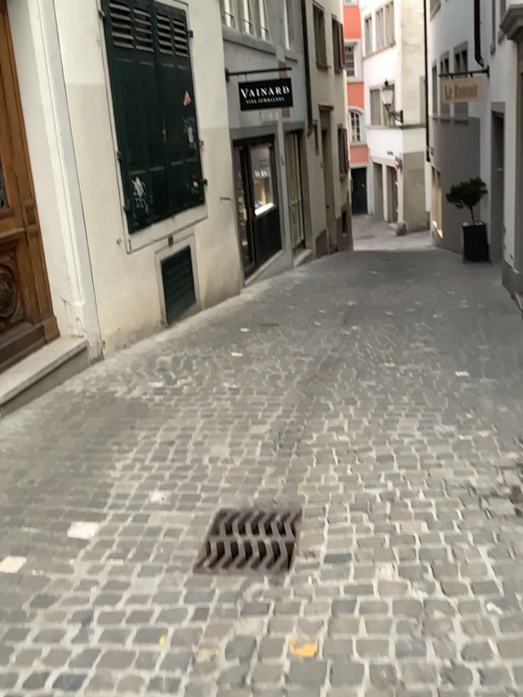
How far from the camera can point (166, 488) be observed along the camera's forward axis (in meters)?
3.57

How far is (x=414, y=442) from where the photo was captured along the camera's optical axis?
381 centimetres

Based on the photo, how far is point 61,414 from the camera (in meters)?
4.67

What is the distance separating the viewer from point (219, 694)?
218 cm

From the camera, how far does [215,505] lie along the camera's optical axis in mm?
3372

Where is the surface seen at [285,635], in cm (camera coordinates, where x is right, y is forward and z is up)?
(8, 241, -90)

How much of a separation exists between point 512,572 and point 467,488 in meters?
0.68

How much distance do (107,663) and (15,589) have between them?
602 mm

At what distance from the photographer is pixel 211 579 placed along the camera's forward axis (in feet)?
9.18

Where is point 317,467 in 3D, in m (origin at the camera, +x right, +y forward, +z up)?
(0.27, 3.65, -0.57)

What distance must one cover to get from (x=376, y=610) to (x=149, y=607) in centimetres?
78

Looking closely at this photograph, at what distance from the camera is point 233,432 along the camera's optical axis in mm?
4202

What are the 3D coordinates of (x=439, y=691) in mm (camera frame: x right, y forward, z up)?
(489, 2091, -940)

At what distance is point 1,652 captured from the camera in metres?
2.45

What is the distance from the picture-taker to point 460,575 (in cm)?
260
